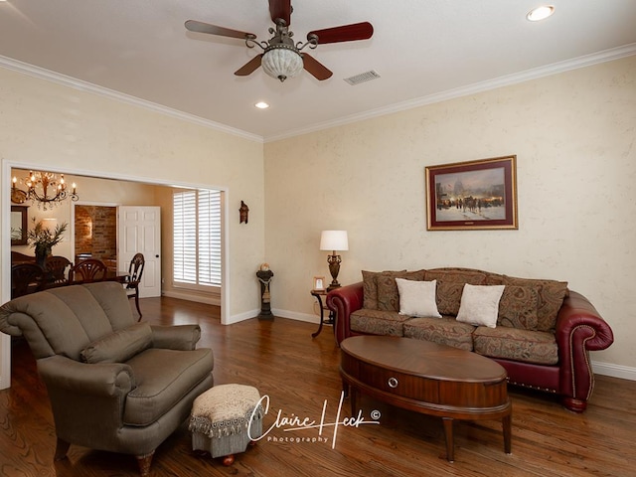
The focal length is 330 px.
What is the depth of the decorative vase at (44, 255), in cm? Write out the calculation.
Opposite edges: (43, 244), (43, 267)
True span ≈ 31.5 cm
Apparent span = 267 − 244 = 23 px
Depth = focal length × true span ÷ apparent span = 330 × 31.5 ÷ 23 = 452.0 cm
